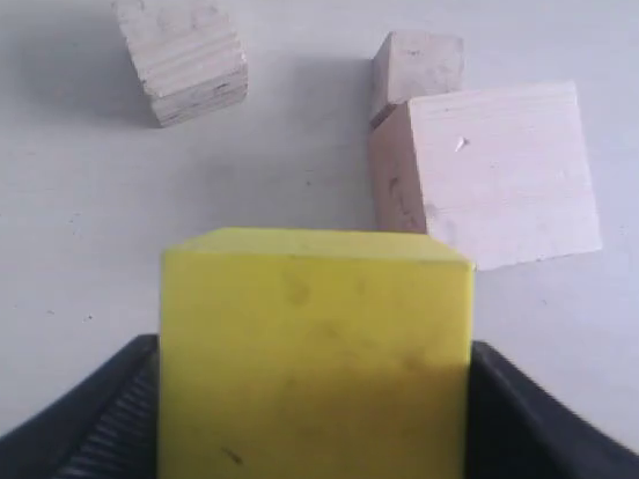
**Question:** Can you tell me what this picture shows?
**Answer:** A yellow block is held up close between dark gripper fingers, above a pale surface with a few whitish-pink wooden-looking blocks on it.

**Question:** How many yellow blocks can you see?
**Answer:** There is one yellow block.

**Question:** What distance is the spot at (x=162, y=183) from the camera at? Measure in millimetres. Format: JSON
**Answer:** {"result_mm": 309}

**Question:** Tell me the distance between the camera and the spot at (x=628, y=440). Measure in millimetres. Format: JSON
**Answer:** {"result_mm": 341}

**Question:** Need the closer of the spot at (x=357, y=19) and the point at (x=183, y=48) to the camera. Format: JSON
**Answer:** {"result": "point at (x=183, y=48)"}

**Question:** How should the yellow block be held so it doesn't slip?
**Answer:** Firmly, by two opposite sides.

**Question:** Tell me the distance between the camera and the spot at (x=53, y=8). Measure in millimetres. Format: JSON
**Answer:** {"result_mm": 305}

